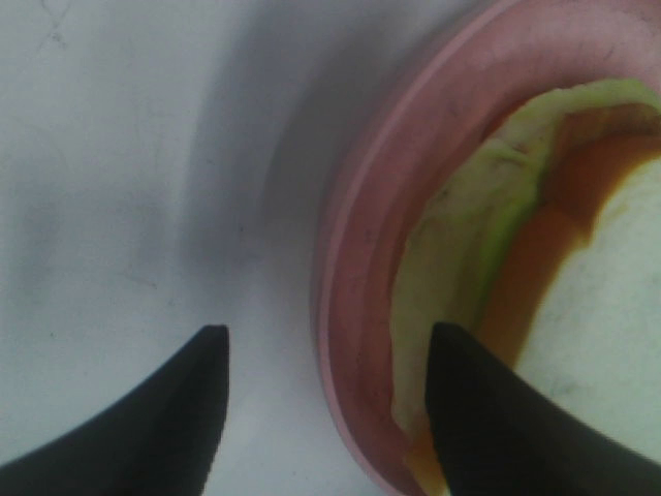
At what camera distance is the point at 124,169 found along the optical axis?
0.14m

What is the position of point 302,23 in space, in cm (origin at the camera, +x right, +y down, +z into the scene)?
(-0.8, -5.9, 14.9)

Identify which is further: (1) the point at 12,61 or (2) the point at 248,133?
(2) the point at 248,133

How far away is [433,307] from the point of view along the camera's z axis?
16.7 cm

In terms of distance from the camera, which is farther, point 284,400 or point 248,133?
point 284,400

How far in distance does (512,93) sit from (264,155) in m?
0.09

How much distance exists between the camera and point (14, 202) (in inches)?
5.22

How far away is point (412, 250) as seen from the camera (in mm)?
169

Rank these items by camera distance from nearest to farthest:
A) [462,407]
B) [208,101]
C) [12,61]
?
[462,407]
[12,61]
[208,101]

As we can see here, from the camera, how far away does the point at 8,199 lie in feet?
0.43

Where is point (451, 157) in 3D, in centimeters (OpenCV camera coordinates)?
(4.0, -2.3, 17.0)

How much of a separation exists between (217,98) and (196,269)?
5.1 cm

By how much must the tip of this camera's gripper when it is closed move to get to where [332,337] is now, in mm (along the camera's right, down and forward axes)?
(0, 6, 54)

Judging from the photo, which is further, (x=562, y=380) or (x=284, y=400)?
(x=284, y=400)

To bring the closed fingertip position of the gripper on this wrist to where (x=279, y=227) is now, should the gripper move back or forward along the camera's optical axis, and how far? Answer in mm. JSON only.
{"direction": "forward", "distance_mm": 44}

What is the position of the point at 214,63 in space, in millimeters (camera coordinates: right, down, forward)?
(-32, -45, 142)

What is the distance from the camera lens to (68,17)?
125 millimetres

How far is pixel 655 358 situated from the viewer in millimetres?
181

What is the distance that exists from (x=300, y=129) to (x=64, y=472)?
0.11m

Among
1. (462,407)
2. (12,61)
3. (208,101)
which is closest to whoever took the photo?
(462,407)

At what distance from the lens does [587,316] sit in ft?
0.53

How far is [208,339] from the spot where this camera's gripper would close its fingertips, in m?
0.03

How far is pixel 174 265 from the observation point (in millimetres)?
154

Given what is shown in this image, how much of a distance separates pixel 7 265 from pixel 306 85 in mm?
95

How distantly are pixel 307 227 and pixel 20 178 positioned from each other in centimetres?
8.1

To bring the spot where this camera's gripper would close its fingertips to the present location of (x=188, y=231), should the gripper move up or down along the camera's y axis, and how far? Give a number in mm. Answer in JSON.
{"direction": "up", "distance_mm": 30}

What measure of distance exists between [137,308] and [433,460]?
103 millimetres
